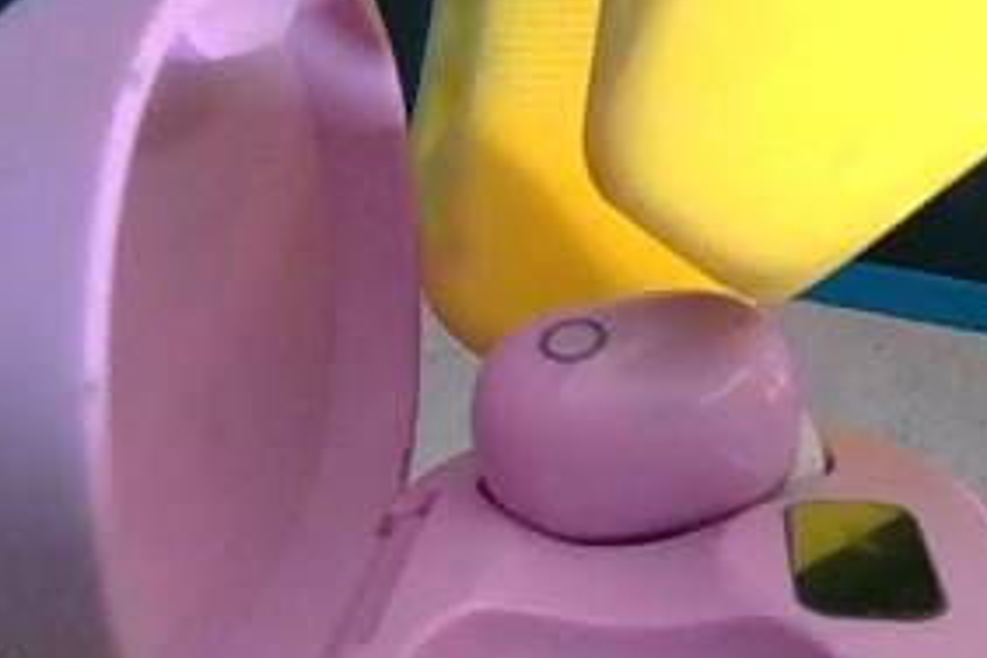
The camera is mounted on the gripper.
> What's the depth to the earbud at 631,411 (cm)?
Its depth is about 7.9 cm.
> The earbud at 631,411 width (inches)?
Roughly 0.8 in.
